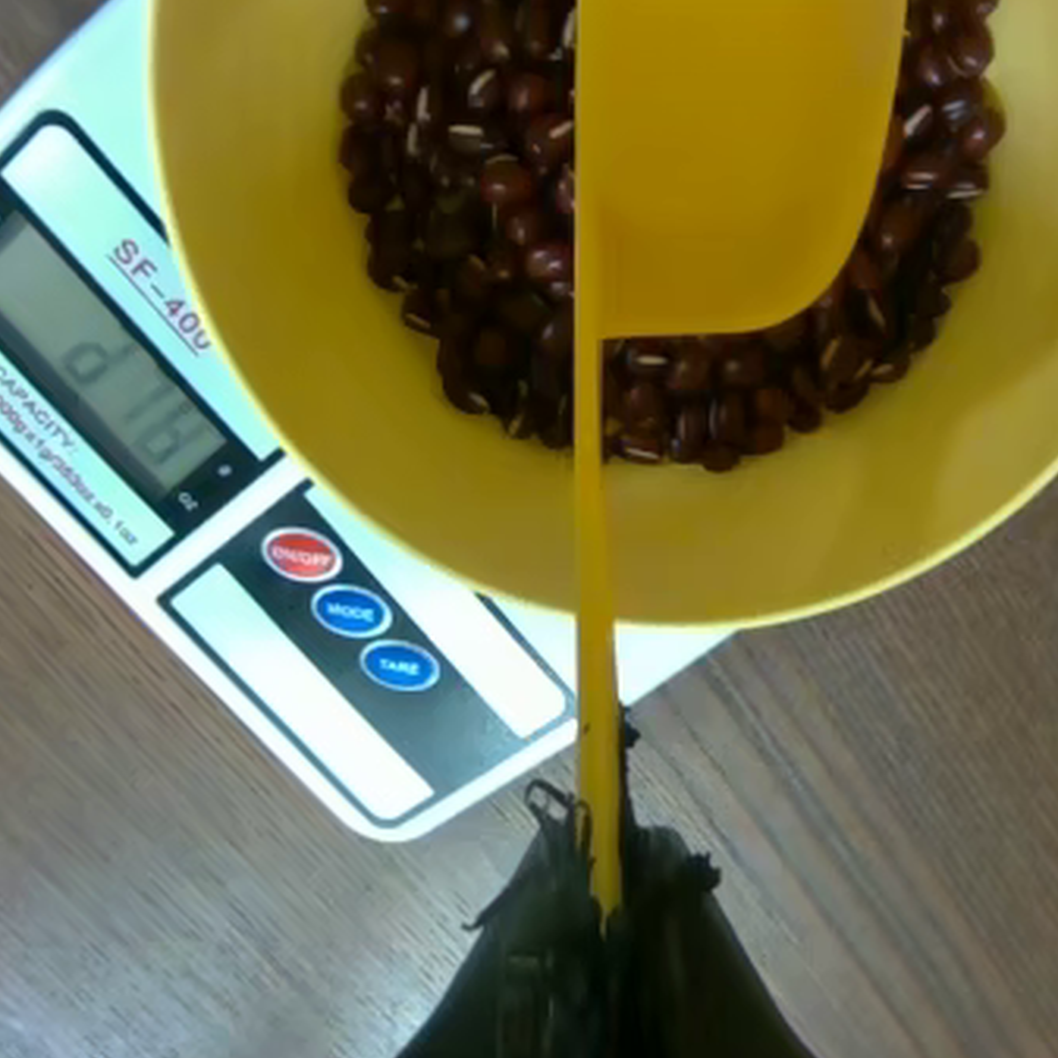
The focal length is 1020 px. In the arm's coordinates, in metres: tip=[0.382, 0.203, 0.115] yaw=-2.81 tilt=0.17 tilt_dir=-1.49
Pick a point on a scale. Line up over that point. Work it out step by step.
Scale: pixel (397, 676)
Going straight down, the gripper lands at: (600, 514)
Gap right in the picture ≈ -0.040 m
Gap up in the picture ≈ -0.028 m
Picture right, in the arm's axes = (cos(yaw), sin(yaw)) = (cos(-2.81), sin(-2.81)) = (-0.946, -0.326)
Picture up, in the arm's axes = (-sin(yaw), cos(yaw)) = (0.326, -0.946)
Move = gap right × picture right + gap up × picture up = -0.040 × (-0.946, -0.326) + (-0.028) × (0.326, -0.946) = (0.029, 0.040) m
Goal = tip + move = (0.382, 0.203) + (0.029, 0.040) = (0.411, 0.243) m
Length of the move = √(0.029² + 0.040²) = 0.049 m
Lined up to begin with (within 0.02 m)? 0.049 ≥ 0.02, so no
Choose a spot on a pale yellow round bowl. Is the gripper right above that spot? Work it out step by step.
Pale yellow round bowl: pixel (767, 544)
Going straight down, the gripper lands at: (600, 514)
Gap right in the picture ≈ 0.022 m
Gap up in the picture ≈ 0.016 m, after correcting for the viewing angle (in raw pixels, the point is below the landing spot)
Picture right, in the arm's axes = (cos(yaw), sin(yaw)) = (cos(-2.81), sin(-2.81)) = (-0.946, -0.326)
Picture up, in the arm's axes = (-sin(yaw), cos(yaw)) = (0.326, -0.946)
Move = gap right × picture right + gap up × picture up = 0.022 × (-0.946, -0.326) + 0.016 × (0.326, -0.946) = (-0.016, -0.022) m
Goal = tip + move = (0.382, 0.203) + (-0.016, -0.022) = (0.366, 0.181) m
Length of the move = √((-0.016)² + (-0.022)²) = 0.027 m
Lined up (within 0.02 m)? 0.027 ≥ 0.02, so no
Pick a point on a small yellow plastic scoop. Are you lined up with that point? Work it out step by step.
Small yellow plastic scoop: pixel (739, 51)
Going straight down, the gripper lands at: (600, 514)
Gap right in the picture ≈ 0.018 m
Gap up in the picture ≈ 0.080 m
Picture right, in the arm's axes = (cos(yaw), sin(yaw)) = (cos(-2.81), sin(-2.81)) = (-0.946, -0.326)
Picture up, in the arm's axes = (-sin(yaw), cos(yaw)) = (0.326, -0.946)
Move = gap right × picture right + gap up × picture up = 0.018 × (-0.946, -0.326) + 0.080 × (0.326, -0.946) = (0.009, -0.082) m
Goal = tip + move = (0.382, 0.203) + (0.009, -0.082) = (0.391, 0.121) m
Length of the move = √(0.009² + (-0.082)²) = 0.082 m
Lined up (within 0.02 m)? 0.082 ≥ 0.02, so no
